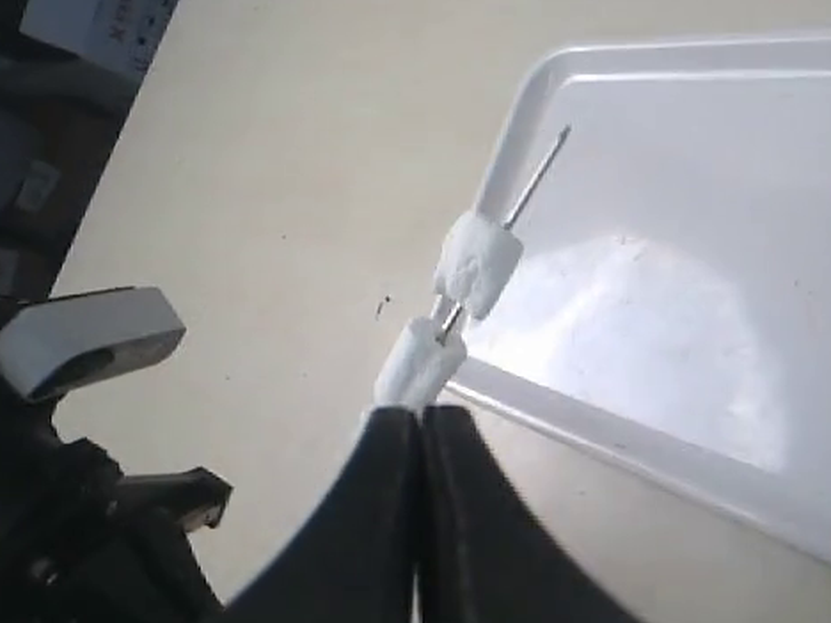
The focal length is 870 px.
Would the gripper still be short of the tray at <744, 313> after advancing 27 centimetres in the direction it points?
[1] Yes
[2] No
2
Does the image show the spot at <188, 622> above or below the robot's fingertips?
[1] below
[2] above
1
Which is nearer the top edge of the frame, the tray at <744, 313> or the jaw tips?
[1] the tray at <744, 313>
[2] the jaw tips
1
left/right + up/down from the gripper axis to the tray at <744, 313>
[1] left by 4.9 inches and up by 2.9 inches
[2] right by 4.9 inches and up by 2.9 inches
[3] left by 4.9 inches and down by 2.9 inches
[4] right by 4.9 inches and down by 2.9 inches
4
